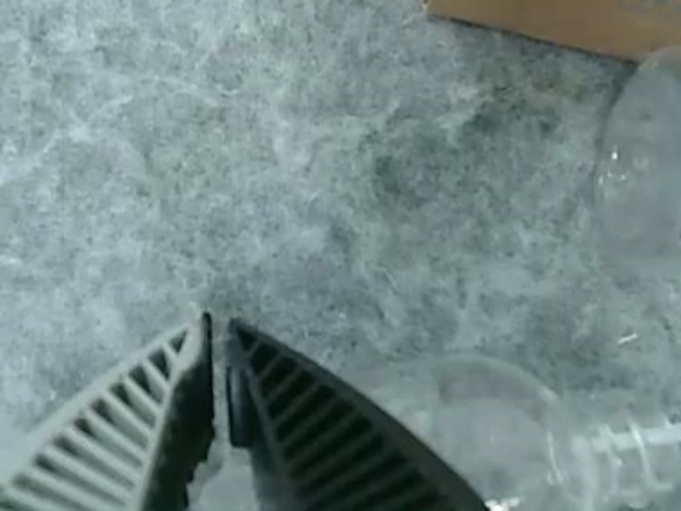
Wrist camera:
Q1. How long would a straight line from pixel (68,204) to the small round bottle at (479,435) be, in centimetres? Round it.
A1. Around 9 centimetres.

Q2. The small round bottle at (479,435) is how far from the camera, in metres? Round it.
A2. Around 0.15 metres.

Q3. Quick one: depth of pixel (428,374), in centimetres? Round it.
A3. Around 16 centimetres.

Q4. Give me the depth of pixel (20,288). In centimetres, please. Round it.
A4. Around 15 centimetres.

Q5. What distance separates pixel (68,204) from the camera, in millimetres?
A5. Around 155 millimetres.

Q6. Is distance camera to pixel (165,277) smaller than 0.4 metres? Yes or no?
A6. Yes.

